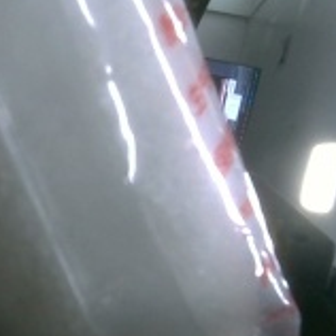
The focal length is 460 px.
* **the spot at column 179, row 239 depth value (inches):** 2.5
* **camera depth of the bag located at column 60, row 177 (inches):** 2.2
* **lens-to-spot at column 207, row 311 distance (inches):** 2.5
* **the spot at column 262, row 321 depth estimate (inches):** 2.7
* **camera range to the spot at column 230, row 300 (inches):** 2.6
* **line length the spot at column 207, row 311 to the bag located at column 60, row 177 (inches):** 1.1
